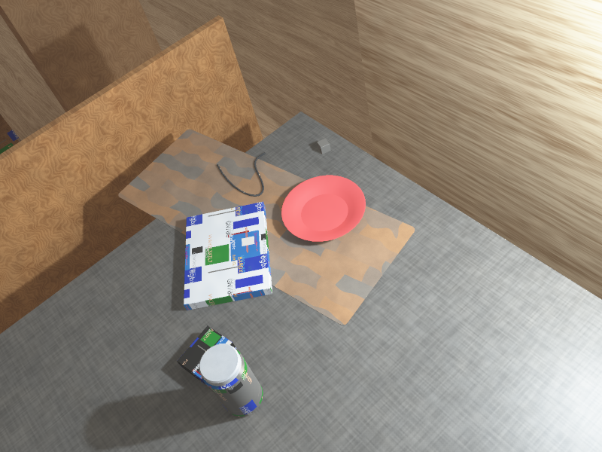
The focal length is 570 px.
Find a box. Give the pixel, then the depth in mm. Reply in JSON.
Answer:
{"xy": [226, 256], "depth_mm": 1154}

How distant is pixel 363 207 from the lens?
1.165 m

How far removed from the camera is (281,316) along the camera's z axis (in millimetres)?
1071

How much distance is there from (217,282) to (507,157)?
2.315 ft

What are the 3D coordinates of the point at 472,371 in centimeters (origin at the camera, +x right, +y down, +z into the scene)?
(28.2, 23.9, 93.9)

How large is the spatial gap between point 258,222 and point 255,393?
0.381 metres

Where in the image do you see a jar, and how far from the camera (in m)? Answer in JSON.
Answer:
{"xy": [231, 380], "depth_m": 0.863}

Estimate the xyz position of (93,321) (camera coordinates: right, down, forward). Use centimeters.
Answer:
(-41.8, 19.2, 114.7)

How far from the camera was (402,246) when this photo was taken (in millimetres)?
1113

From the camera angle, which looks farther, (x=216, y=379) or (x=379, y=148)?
(x=379, y=148)

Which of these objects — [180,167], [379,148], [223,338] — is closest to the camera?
[223,338]

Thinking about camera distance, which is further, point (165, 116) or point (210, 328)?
point (165, 116)

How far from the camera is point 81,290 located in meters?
1.202

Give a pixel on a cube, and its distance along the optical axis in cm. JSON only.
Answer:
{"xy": [323, 146], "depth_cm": 129.6}

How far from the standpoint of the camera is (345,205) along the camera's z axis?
120.0 cm

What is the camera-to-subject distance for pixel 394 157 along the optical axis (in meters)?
1.671

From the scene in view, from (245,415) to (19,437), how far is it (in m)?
0.423

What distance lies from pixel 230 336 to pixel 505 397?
0.488 m

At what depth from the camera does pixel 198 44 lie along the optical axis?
144.6 cm

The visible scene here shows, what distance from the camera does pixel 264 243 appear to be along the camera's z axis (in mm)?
1155
